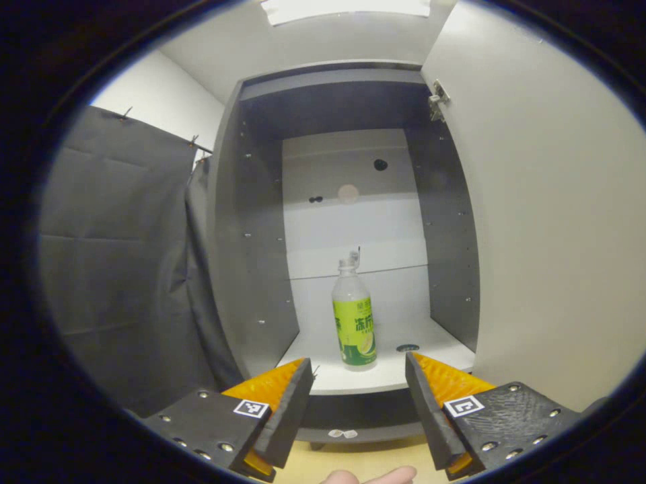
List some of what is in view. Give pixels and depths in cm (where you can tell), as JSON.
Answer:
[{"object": "cabinet shelf", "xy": [387, 372], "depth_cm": 30.8}, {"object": "door", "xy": [549, 222]}]

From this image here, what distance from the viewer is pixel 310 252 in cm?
56.6

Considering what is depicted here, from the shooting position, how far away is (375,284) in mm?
544

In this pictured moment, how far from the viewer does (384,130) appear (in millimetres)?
554

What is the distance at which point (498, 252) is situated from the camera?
0.723 ft

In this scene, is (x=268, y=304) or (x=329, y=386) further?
(x=268, y=304)

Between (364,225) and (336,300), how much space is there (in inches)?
11.16

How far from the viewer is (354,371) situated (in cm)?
32.9

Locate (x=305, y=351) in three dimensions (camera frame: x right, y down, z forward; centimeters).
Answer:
(-4.8, 28.6, 43.7)

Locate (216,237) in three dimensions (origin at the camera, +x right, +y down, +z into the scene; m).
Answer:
(-0.151, -0.007, 0.277)

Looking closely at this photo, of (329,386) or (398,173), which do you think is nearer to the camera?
(329,386)

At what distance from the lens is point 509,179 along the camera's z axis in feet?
0.586

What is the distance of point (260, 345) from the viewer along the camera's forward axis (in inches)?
13.12

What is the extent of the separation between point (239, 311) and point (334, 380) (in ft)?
0.709

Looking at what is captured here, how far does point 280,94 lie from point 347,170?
30.9 centimetres

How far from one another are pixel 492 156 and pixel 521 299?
218 mm

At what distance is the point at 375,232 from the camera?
0.549 m

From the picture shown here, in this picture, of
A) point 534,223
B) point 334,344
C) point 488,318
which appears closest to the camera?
point 534,223
